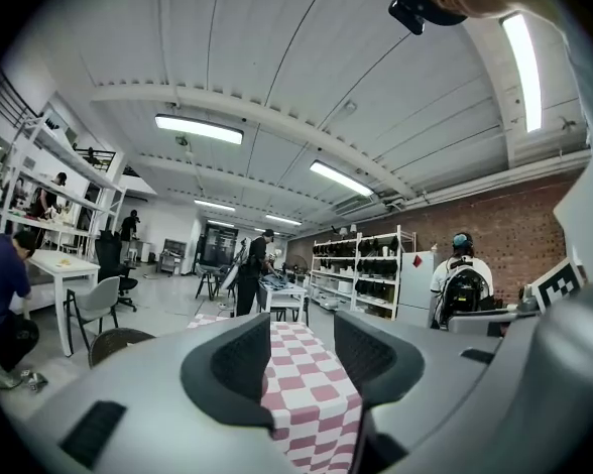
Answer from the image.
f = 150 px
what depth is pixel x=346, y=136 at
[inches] ~70.8 inches
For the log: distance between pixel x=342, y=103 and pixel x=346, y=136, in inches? ~20.6 inches
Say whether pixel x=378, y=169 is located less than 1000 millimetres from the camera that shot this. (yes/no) No
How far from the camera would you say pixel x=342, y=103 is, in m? ~1.318 metres
